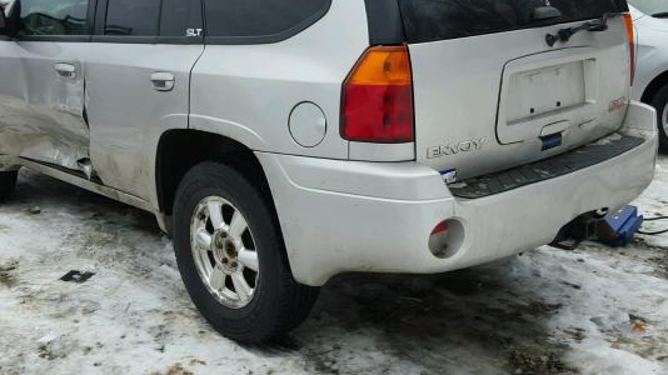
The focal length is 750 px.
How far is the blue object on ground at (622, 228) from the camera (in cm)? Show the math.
Endpoints: (598, 225), (641, 225)
Real size ≈ 24.5 cm
Size in the image = 641 − 598 = 43 px
Depth = focal length × real size ÷ size in the image = 750 × 24.5 ÷ 43 = 427.3 cm
